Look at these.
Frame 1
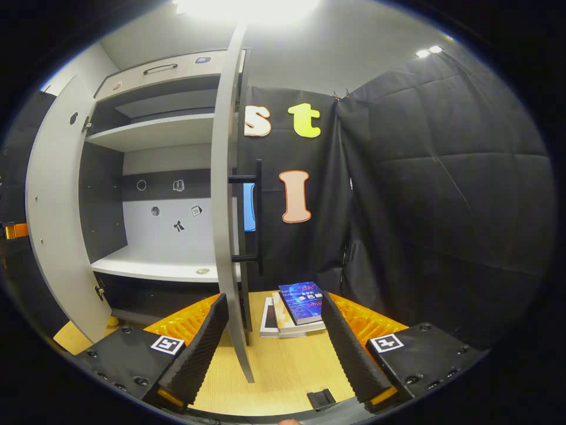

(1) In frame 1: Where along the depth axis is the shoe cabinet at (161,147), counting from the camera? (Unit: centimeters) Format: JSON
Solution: {"estimate_cm": 55.0}
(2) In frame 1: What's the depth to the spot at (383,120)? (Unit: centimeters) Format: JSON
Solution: {"estimate_cm": 70.3}
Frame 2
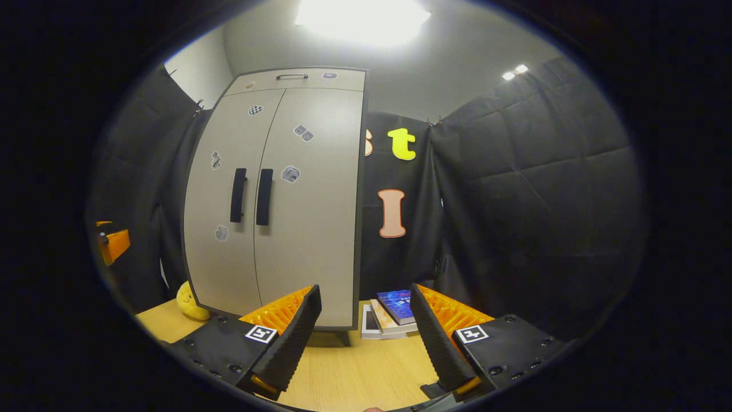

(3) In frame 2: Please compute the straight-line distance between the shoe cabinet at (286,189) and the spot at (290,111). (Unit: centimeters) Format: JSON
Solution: {"estimate_cm": 26.6}
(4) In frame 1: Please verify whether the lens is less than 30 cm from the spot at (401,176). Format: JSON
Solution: {"estimate": false}
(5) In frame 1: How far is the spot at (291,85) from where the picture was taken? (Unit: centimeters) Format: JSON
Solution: {"estimate_cm": 95.3}
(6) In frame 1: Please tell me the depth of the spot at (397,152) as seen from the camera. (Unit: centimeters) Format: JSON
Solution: {"estimate_cm": 66.2}
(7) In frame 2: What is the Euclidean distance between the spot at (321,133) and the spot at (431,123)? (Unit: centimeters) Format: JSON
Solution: {"estimate_cm": 111.3}
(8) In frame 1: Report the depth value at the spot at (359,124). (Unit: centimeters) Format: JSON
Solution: {"estimate_cm": 85.0}
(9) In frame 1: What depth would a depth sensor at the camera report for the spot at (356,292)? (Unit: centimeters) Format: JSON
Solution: {"estimate_cm": 82.1}
